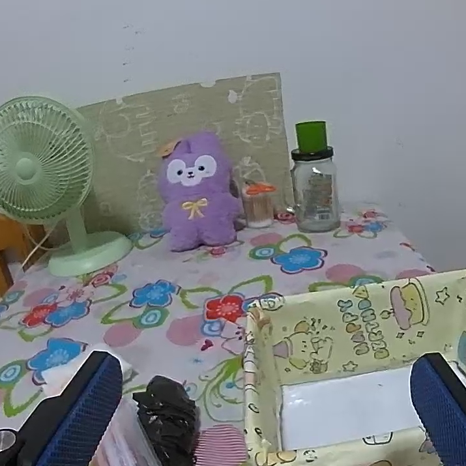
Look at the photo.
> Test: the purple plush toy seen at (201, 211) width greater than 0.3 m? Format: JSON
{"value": false}
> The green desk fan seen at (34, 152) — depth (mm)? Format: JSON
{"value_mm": 531}
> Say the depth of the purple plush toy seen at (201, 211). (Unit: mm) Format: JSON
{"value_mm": 675}
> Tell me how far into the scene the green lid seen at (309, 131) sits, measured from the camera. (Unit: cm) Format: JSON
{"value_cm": 63.7}
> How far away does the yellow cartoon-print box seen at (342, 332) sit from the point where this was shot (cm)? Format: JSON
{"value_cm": 31.8}
